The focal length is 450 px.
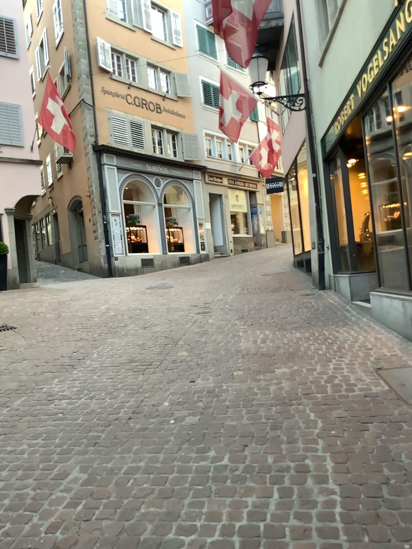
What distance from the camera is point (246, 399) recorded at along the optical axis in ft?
11.4

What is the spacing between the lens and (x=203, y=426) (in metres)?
3.06

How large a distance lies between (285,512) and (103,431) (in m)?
1.55

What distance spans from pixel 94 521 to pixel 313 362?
2566mm

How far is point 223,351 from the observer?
195 inches

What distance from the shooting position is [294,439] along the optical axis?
2730mm

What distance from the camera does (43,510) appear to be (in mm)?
2295

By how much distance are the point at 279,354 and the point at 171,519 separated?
2663 millimetres

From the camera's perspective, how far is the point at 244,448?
8.85ft

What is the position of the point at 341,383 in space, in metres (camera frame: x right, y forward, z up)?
(1.07, 3.58, -0.91)

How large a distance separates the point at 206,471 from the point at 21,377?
112 inches

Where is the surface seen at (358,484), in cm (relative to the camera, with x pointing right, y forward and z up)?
(75, 221, -105)

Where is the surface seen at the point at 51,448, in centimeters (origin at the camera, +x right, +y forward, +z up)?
(-101, 299, -118)

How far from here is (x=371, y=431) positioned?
274 centimetres

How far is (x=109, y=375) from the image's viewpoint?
449 centimetres

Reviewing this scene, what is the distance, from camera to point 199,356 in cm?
489
